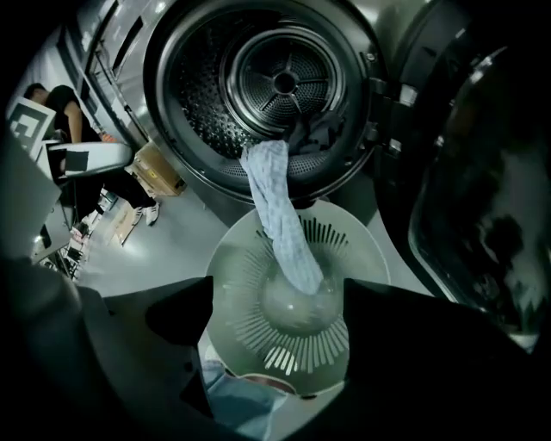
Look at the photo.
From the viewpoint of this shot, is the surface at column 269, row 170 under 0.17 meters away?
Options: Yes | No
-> No
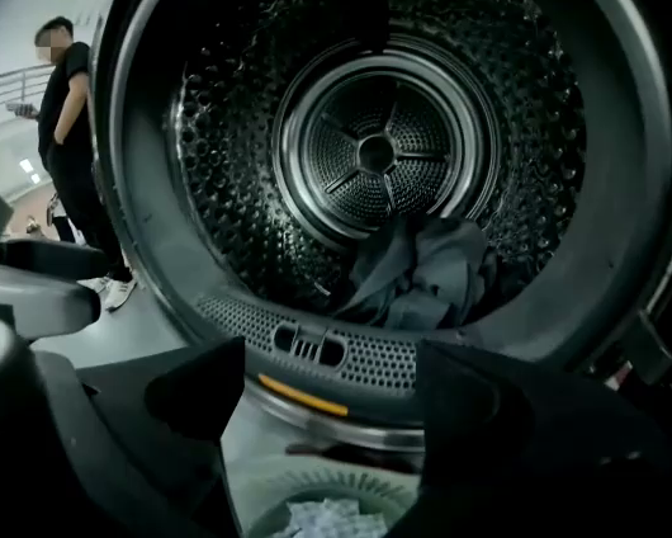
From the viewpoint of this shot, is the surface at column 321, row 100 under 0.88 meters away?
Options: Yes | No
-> Yes
